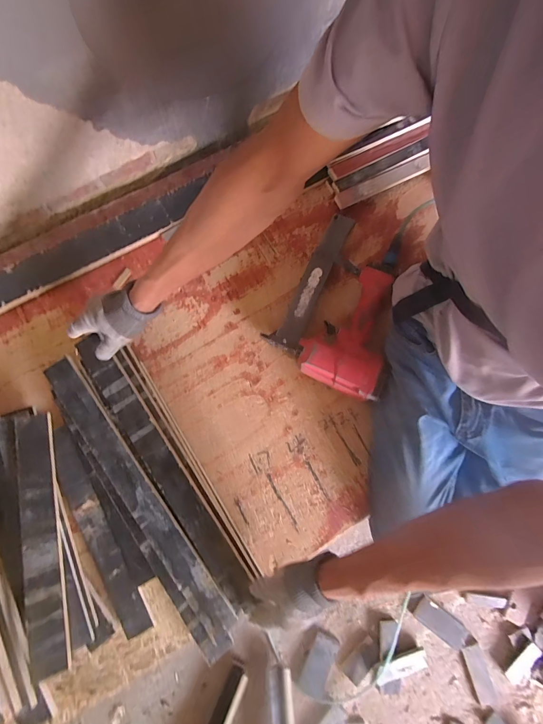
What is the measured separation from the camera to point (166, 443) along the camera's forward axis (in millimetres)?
538

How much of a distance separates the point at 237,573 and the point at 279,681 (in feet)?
3.134

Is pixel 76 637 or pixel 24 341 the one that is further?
pixel 24 341

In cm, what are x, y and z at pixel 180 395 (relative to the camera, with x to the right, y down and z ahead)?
(-17.4, 6.3, 60.9)

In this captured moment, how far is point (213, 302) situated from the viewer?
0.644 meters

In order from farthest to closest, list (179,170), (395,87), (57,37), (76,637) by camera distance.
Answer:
(179,170), (76,637), (57,37), (395,87)

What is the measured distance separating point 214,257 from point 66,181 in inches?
17.25

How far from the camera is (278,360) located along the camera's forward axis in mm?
631

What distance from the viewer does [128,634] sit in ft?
1.736

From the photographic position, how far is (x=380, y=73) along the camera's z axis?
0.726ft

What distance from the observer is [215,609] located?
505mm

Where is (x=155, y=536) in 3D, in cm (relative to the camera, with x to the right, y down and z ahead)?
(-18.9, 28.5, 51.9)

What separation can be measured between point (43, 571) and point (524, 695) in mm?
1701

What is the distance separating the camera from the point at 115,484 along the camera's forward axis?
52.7cm

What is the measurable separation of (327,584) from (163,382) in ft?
1.385

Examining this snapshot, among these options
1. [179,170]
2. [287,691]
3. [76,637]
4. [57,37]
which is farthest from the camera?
[287,691]

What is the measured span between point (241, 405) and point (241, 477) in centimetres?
13.4

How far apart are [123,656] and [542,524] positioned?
25.99 inches

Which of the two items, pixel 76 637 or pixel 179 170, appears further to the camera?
pixel 179 170

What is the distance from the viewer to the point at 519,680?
1.170m

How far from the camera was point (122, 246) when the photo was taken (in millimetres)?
638

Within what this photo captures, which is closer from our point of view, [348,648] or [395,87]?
[395,87]

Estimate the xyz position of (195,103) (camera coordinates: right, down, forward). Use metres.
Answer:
(-0.152, -0.516, 0.635)
